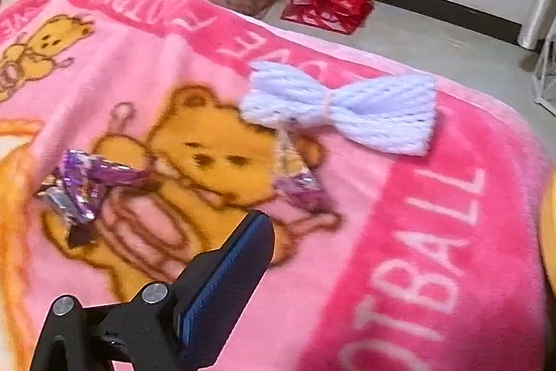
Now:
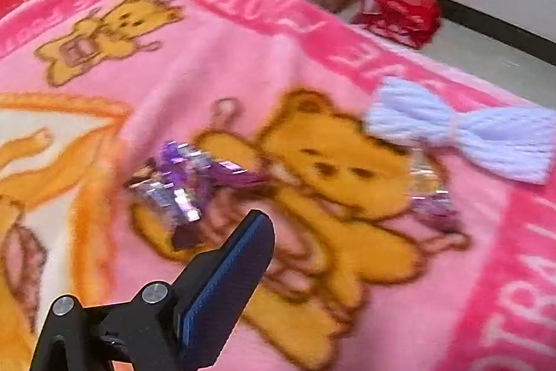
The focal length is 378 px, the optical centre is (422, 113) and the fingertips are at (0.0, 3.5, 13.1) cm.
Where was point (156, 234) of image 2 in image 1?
[60, 235]
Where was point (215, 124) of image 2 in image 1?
[112, 129]
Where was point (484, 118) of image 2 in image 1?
[355, 92]
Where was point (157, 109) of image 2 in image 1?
[64, 121]
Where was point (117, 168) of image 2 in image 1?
[29, 181]
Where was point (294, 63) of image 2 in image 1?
[182, 60]
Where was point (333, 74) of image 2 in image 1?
[218, 67]
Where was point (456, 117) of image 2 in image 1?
[328, 94]
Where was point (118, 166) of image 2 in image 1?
[30, 179]
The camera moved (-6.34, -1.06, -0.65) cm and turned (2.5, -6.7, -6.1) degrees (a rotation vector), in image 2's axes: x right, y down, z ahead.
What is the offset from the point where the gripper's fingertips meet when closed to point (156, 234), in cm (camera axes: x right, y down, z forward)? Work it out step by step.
In image 1: (60, 235)
Lens distortion: too large to triangulate
Depth by eye ≈ 18.1 cm
Right of the camera ≈ -16.3 cm
Down from the camera ≈ 7.5 cm
From the fingertips = (right, down, depth) − fingertips = (-16.3, 7.5, 18.1) − (0.0, 3.5, 13.1) = (-16.3, 4.0, 5.0) cm
Would the fingertips close on that exact spot? no
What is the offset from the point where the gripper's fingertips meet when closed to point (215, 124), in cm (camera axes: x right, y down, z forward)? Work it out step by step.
In image 1: (112, 129)
Lens distortion: too large to triangulate
Depth by eye ≈ 26.4 cm
Right of the camera ≈ -16.1 cm
Down from the camera ≈ 0.9 cm
From the fingertips = (right, down, depth) − fingertips = (-16.1, 0.9, 26.4) − (0.0, 3.5, 13.1) = (-16.1, -2.6, 13.3) cm
Would the fingertips close on that exact spot? no
